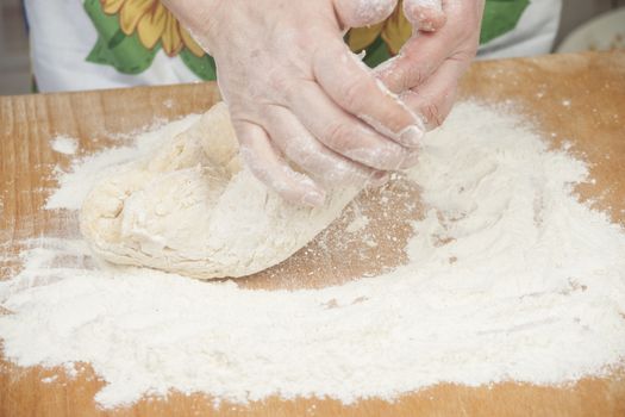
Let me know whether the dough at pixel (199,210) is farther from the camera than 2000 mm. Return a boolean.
false
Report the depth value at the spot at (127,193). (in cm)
around 83.4 cm
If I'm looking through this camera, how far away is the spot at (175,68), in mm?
around 1027 mm
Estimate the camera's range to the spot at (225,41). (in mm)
around 781 mm
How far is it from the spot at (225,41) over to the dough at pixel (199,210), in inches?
around 4.5 in
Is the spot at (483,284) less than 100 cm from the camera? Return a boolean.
true
